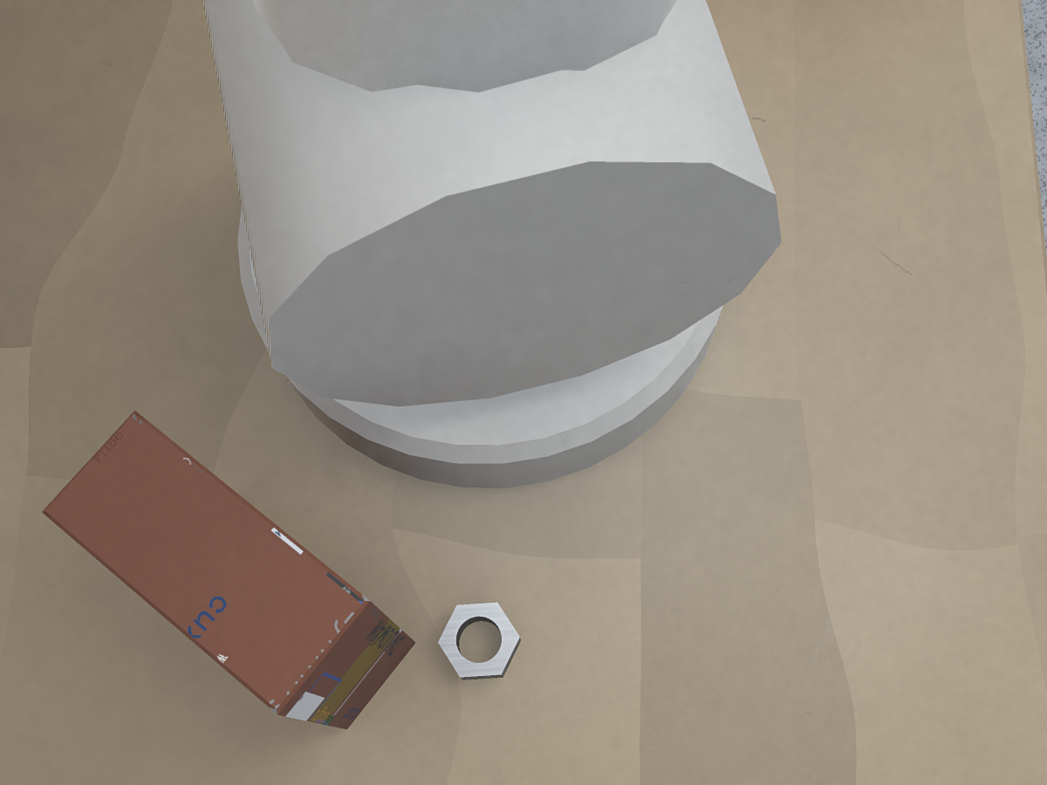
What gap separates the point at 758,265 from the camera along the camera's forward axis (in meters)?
0.247

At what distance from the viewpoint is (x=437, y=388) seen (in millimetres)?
270

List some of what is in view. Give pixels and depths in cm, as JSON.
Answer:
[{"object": "nut", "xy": [459, 625], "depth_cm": 31.0}]

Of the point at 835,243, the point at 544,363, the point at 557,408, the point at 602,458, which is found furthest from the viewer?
the point at 835,243

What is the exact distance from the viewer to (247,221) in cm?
23.2

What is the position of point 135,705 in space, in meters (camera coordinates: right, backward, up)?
(-0.107, -0.316, -0.087)

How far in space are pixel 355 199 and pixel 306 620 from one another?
0.310 ft

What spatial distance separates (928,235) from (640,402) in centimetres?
11.8

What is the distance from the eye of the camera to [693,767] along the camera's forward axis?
30.6 centimetres

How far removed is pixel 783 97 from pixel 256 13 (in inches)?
8.11

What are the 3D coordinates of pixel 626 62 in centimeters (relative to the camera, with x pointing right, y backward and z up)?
(1.8, -19.9, 5.8)

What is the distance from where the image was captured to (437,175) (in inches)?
7.36

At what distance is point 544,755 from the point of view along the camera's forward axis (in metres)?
0.308

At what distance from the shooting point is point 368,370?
248 millimetres

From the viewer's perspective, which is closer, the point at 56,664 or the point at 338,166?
the point at 338,166

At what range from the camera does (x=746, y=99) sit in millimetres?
371

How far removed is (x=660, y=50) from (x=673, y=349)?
11.6 cm

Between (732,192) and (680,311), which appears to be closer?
(732,192)
